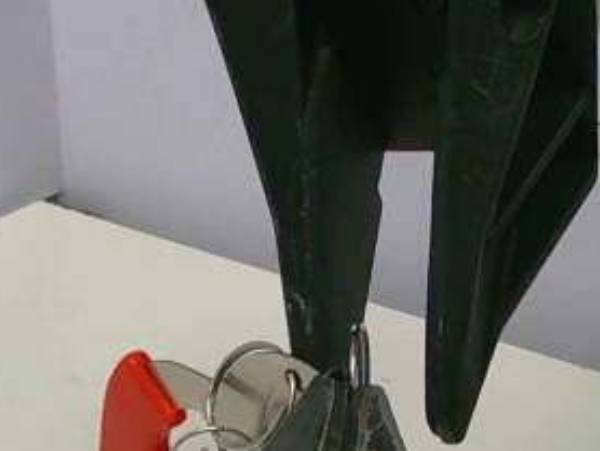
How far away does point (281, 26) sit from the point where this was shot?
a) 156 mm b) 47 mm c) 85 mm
a
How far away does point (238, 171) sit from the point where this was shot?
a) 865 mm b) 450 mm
a
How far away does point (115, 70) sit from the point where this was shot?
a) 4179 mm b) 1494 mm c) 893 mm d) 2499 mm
c
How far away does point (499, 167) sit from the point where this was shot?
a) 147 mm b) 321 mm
a
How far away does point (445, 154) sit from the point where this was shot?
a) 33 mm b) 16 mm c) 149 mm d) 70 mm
c
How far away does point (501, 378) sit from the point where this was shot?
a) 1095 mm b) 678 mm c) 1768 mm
b
